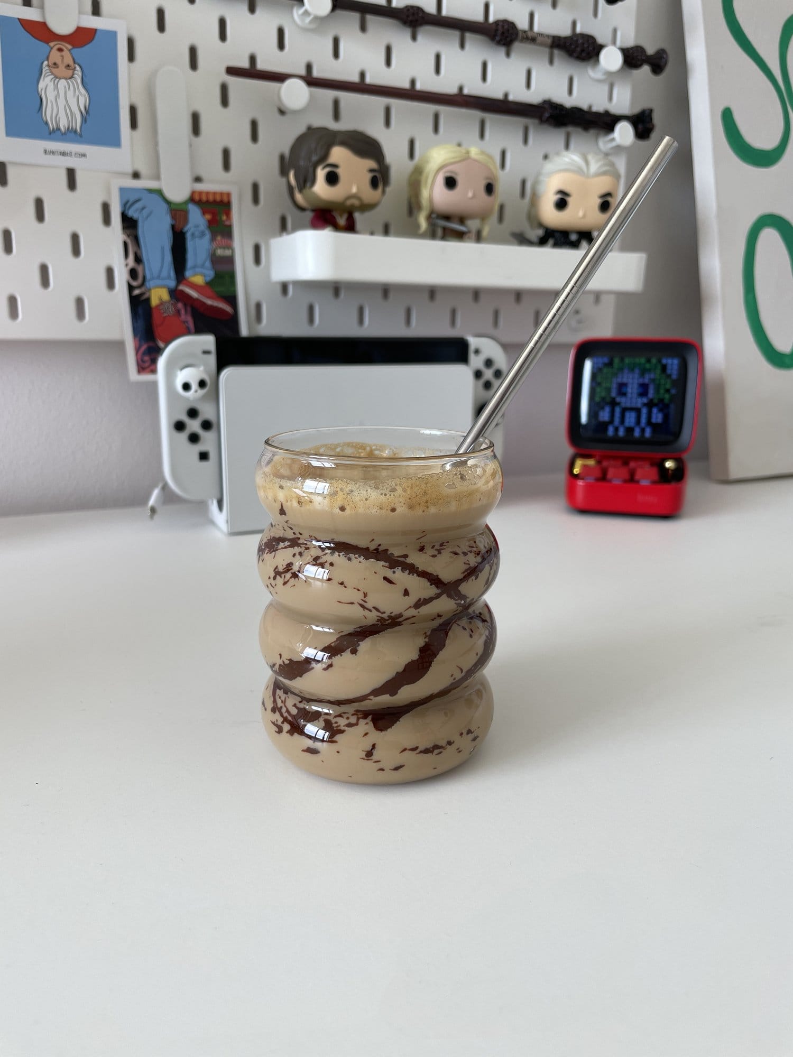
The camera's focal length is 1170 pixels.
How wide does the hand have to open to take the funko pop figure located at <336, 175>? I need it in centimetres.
roughly 6.7 cm
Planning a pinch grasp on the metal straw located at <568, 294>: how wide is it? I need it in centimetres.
Looks like 0.7 cm.
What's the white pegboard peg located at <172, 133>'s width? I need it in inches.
I'd say 0.7 in.
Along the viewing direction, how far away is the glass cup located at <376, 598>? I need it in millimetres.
Estimated at 433 mm.
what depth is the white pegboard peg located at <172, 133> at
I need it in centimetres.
Depth: 72.8 cm.
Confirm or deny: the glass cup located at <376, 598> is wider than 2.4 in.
Yes.
